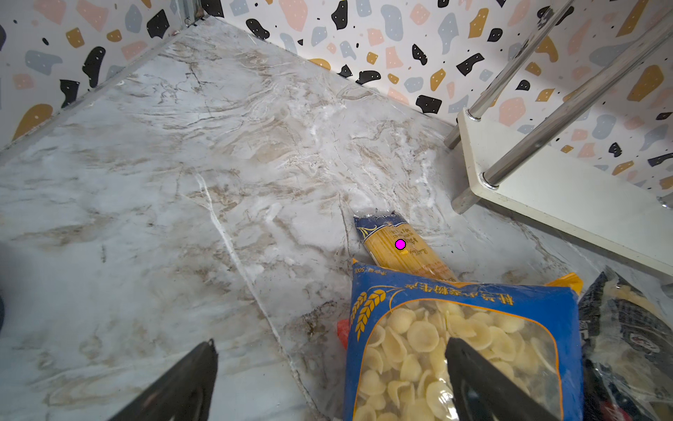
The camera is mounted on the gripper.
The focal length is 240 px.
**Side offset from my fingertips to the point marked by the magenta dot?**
Maybe 0.079 m to the right.

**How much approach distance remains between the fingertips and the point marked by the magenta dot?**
0.164 m forward.

